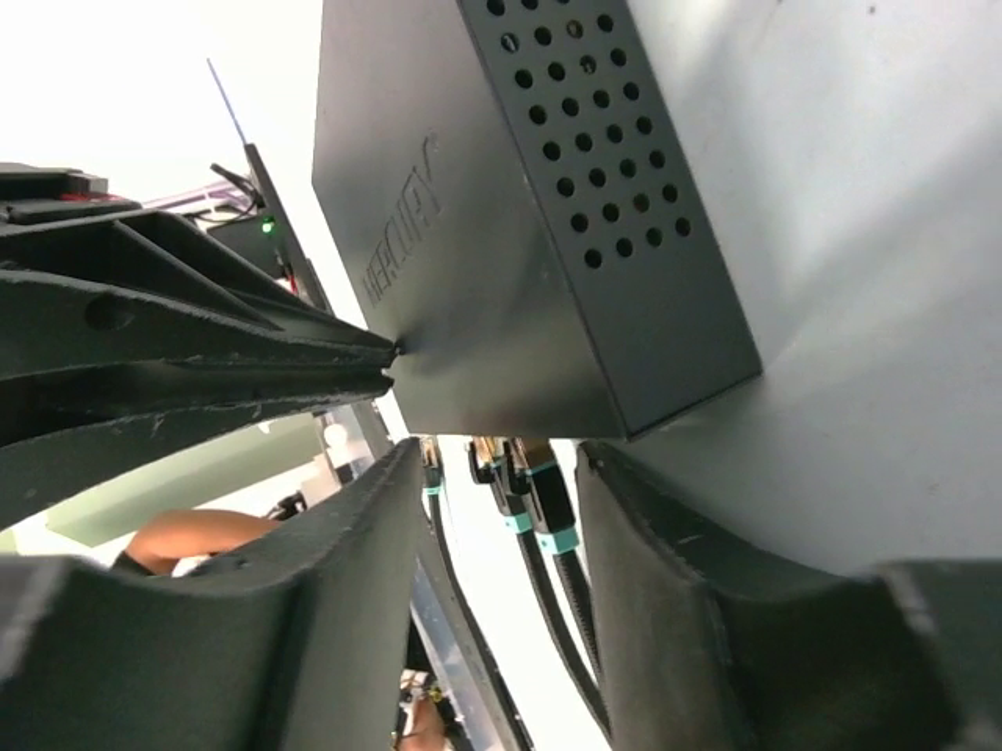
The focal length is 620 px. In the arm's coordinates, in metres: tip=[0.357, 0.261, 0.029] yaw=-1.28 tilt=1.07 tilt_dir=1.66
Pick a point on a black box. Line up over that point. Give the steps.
Black box: pixel (506, 188)
Spot straight below the gripper: (524, 439)
Gap right in the image ≈ 0.016 m (measured in the arm's xy plane; from this camera angle, the point appears left of the landing spot)
Gap up in the image ≈ 0.074 m
Image right, in the arm's axes = (cos(yaw), sin(yaw)) = (cos(-1.28), sin(-1.28)) = (0.287, -0.958)
Image up, in the arm's axes = (-sin(yaw), cos(yaw)) = (0.958, 0.287)
Move = gap right × image right + gap up × image up = 0.016 × (0.287, -0.958) + 0.074 × (0.958, 0.287) = (0.075, 0.006) m
Target = tip + move = (0.357, 0.261) + (0.075, 0.006) = (0.432, 0.267) m
Distance to move = √(0.075² + 0.006²) = 0.075 m
Already lined up (within 0.02 m)? 0.075 ≥ 0.02, so no
